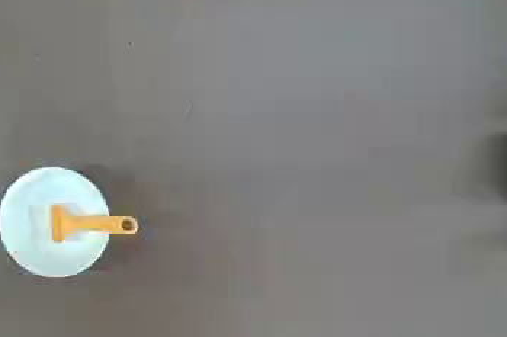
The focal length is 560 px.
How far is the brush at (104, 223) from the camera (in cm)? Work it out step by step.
True span ≈ 9.5 cm
Endpoints: (51, 223), (137, 223)
Span in pixels = 137 − 51 = 86 px
Distance from the camera = focal length × true span ÷ span in pixels = 560 × 9.5 ÷ 86 = 61.9 cm
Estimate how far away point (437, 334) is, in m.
0.650
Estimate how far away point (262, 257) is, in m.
0.644
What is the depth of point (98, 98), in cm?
62.7
